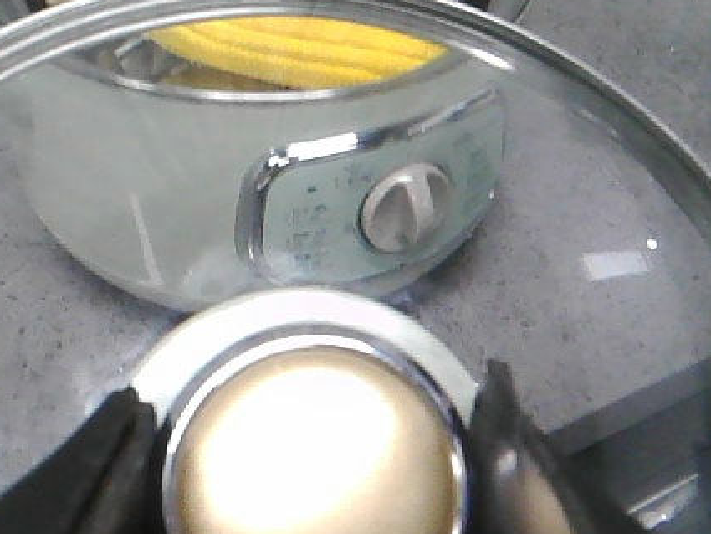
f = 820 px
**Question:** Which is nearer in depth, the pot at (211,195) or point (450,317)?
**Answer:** The pot at (211,195)

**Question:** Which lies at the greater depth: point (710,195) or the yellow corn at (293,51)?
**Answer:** The yellow corn at (293,51)

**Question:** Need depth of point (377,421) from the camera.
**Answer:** 10.9 cm

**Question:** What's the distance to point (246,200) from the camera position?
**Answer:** 30.8 cm

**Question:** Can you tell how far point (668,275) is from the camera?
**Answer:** 42.9 cm

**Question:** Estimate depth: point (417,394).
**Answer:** 11.1 cm

